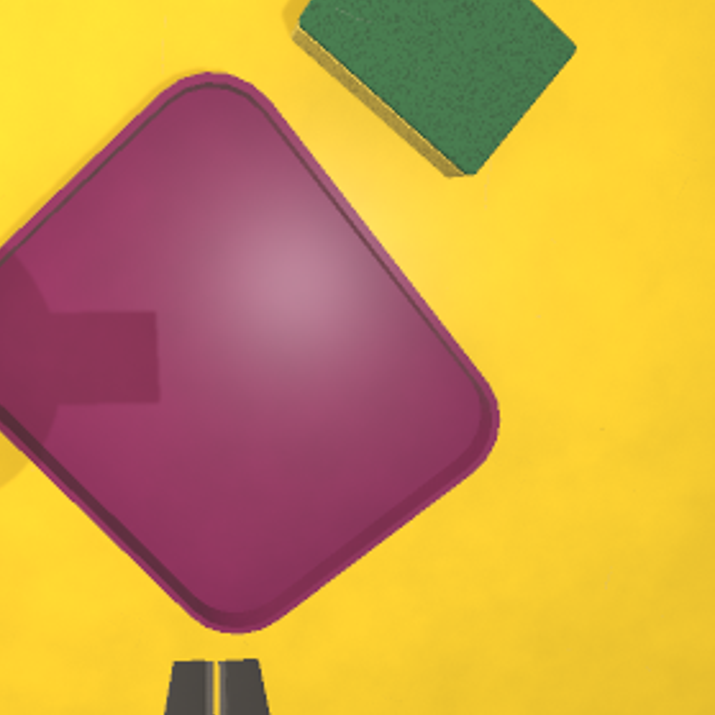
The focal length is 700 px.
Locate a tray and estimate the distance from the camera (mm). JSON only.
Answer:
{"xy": [219, 360], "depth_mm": 372}

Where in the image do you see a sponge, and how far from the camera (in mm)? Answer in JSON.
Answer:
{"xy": [431, 34], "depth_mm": 334}

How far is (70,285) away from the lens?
347mm

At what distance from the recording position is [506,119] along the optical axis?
0.349m

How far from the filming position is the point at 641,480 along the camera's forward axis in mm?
444

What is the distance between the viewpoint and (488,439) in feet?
1.305

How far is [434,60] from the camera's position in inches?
13.23

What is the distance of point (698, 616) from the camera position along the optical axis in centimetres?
47.4

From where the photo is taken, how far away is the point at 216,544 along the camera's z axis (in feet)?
1.291

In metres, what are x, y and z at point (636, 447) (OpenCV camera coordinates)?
(0.155, 0.055, 0.438)

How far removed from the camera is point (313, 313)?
1.242 ft
